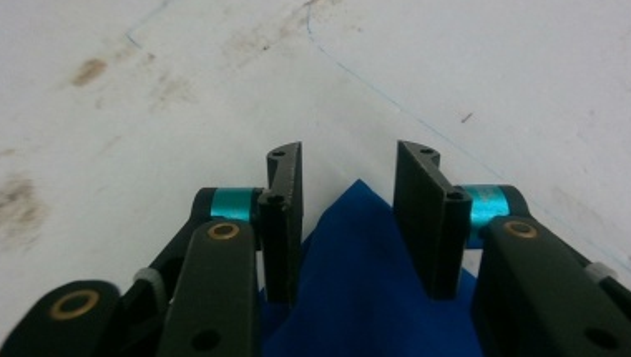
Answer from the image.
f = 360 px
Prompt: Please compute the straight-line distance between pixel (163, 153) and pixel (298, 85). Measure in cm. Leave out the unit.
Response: 5.9

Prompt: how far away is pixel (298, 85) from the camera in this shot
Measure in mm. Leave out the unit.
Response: 146

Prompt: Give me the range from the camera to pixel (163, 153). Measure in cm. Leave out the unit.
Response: 14.0

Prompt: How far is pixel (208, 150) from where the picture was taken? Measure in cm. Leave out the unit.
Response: 13.8

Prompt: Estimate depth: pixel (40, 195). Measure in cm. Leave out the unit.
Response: 13.8

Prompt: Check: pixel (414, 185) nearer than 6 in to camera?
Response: yep

